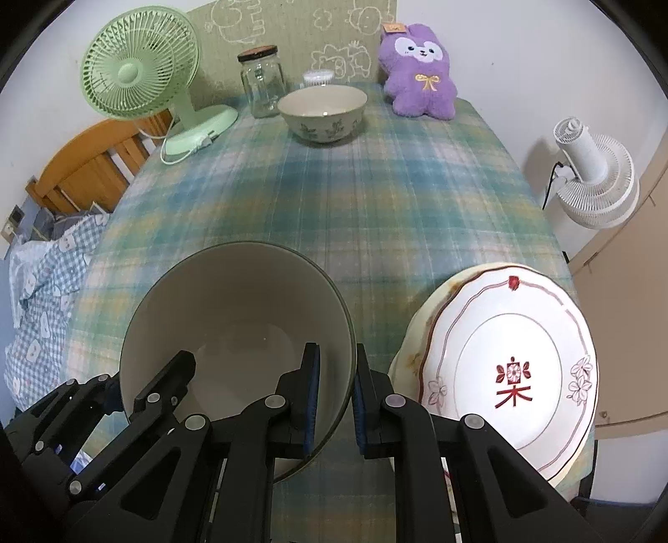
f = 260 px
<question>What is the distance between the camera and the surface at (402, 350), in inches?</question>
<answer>Around 6.5 in.</answer>
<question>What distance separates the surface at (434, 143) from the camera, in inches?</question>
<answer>Its depth is about 12.8 in.</answer>
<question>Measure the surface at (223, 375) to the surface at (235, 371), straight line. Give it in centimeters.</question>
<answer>That's roughly 1.0 cm.</answer>
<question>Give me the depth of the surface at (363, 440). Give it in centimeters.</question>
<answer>I'd say 6.7 cm.</answer>
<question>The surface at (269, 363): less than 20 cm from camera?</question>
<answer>Yep.</answer>
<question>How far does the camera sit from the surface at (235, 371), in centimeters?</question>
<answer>That's 14.9 cm.</answer>
